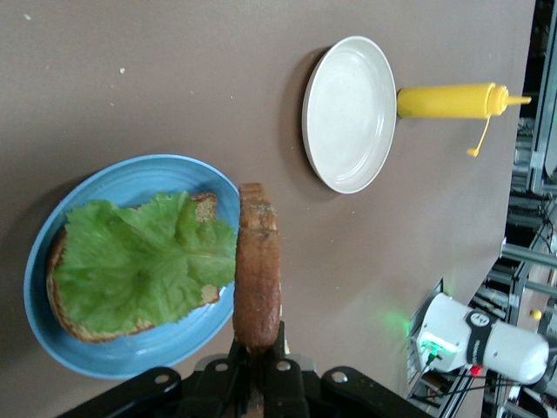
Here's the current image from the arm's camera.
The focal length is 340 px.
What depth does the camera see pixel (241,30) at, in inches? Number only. 13.2
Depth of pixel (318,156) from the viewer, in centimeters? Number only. 44.1
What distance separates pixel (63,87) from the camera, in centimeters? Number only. 24.3
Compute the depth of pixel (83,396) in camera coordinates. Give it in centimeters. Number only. 29.8
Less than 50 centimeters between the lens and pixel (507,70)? No.
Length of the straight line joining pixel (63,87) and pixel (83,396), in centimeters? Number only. 26.1
